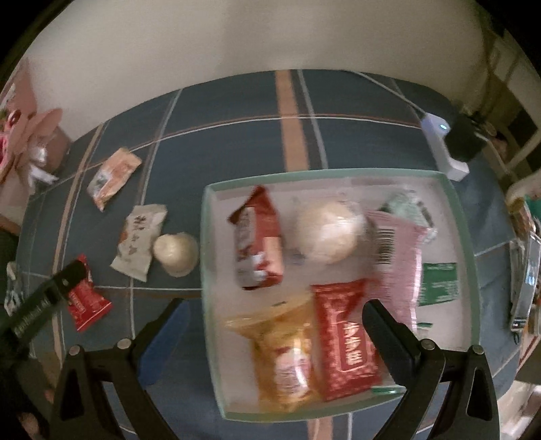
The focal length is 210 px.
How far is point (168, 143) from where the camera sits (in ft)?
0.86

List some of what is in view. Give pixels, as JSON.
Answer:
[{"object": "tray", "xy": [463, 237]}]

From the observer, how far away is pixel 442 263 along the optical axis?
16.1cm

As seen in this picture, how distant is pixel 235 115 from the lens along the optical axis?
0.27 metres

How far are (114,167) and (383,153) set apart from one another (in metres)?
0.38

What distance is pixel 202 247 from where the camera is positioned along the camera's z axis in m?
0.18

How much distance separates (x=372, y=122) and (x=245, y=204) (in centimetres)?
23.8

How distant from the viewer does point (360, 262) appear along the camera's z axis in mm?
193

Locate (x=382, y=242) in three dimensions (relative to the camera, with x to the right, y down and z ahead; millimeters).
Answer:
(89, 4, 153)

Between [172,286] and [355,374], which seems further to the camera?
[172,286]

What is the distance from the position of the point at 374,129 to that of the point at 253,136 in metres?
0.17

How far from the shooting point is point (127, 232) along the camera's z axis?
0.673 ft

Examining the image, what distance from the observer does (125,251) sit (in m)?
0.20

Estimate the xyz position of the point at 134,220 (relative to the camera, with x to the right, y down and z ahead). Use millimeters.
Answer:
(-166, -20, 207)

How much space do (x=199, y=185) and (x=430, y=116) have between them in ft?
1.22

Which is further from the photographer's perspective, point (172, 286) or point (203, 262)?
point (172, 286)

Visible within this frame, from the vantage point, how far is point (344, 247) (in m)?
0.17
